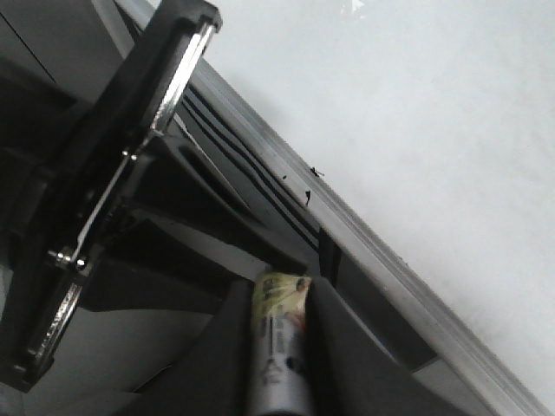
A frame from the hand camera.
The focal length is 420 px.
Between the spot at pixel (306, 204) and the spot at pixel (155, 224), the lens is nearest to the spot at pixel (155, 224).
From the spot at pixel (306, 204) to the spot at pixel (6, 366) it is 0.154 m.
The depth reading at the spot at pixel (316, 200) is 0.239 m.
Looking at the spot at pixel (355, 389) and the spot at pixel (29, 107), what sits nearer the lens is the spot at pixel (355, 389).
